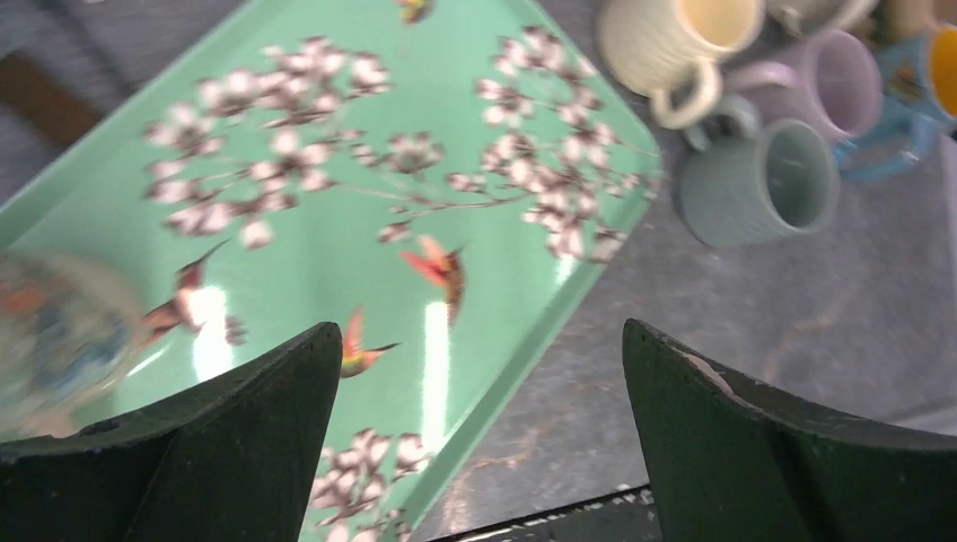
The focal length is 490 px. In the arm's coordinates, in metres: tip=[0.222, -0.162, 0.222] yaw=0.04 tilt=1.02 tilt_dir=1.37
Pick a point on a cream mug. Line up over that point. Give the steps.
Cream mug: at (669, 40)
Spot straight below the gripper: (376, 325)
Gap right in the picture ~ 0.206 m
Gap up in the picture ~ 0.212 m
Picture right, in the arm's axes = (cos(yaw), sin(yaw)) = (cos(0.04), sin(0.04)) = (0.999, 0.040)
Picture up, in the arm's axes = (-sin(yaw), cos(yaw)) = (-0.040, 0.999)
Move = gap right * picture right + gap up * picture up = 0.206 * (0.999, 0.040) + 0.212 * (-0.040, 0.999) = (0.197, 0.220) m
Goal = tip + move = (0.222, -0.162) + (0.197, 0.220) = (0.419, 0.058) m
Distance to move = sqrt(0.197**2 + 0.220**2) = 0.295 m
Lined up to begin with (within 0.02 m)? 0.295 >= 0.02, so no
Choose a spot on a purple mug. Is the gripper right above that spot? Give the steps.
Purple mug: at (811, 85)
Spot straight below the gripper: (376, 325)
Gap right in the picture ~ 0.338 m
Gap up in the picture ~ 0.192 m
Picture right, in the arm's axes = (cos(yaw), sin(yaw)) = (cos(0.04), sin(0.04)) = (0.999, 0.040)
Picture up, in the arm's axes = (-sin(yaw), cos(yaw)) = (-0.040, 0.999)
Move = gap right * picture right + gap up * picture up = 0.338 * (0.999, 0.040) + 0.192 * (-0.040, 0.999) = (0.330, 0.205) m
Goal = tip + move = (0.222, -0.162) + (0.330, 0.205) = (0.552, 0.043) m
Distance to move = sqrt(0.330**2 + 0.205**2) = 0.388 m
Lined up (within 0.02 m)? 0.388 >= 0.02, so no
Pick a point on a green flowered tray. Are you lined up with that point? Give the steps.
Green flowered tray: at (377, 169)
Spot straight below the gripper: (376, 325)
Gap right in the picture ~ -0.002 m
Gap up in the picture ~ 0.109 m
Picture right, in the arm's axes = (cos(yaw), sin(yaw)) = (cos(0.04), sin(0.04)) = (0.999, 0.040)
Picture up, in the arm's axes = (-sin(yaw), cos(yaw)) = (-0.040, 0.999)
Move = gap right * picture right + gap up * picture up = -0.002 * (0.999, 0.040) + 0.109 * (-0.040, 0.999) = (-0.006, 0.109) m
Goal = tip + move = (0.222, -0.162) + (-0.006, 0.109) = (0.216, -0.053) m
Distance to move = sqrt((-0.006)**2 + 0.109**2) = 0.109 m
Lined up (within 0.02 m)? 0.109 >= 0.02, so no
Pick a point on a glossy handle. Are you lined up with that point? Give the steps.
Glossy handle: at (676, 119)
Spot straight below the gripper: (376, 325)
Gap right in the picture ~ 0.235 m
Gap up in the picture ~ 0.165 m
Picture right, in the arm's axes = (cos(yaw), sin(yaw)) = (cos(0.04), sin(0.04)) = (0.999, 0.040)
Picture up, in the arm's axes = (-sin(yaw), cos(yaw)) = (-0.040, 0.999)
Move = gap right * picture right + gap up * picture up = 0.235 * (0.999, 0.040) + 0.165 * (-0.040, 0.999) = (0.228, 0.174) m
Goal = tip + move = (0.222, -0.162) + (0.228, 0.174) = (0.450, 0.012) m
Distance to move = sqrt(0.228**2 + 0.174**2) = 0.287 m
Lined up (within 0.02 m)? 0.287 >= 0.02, so no
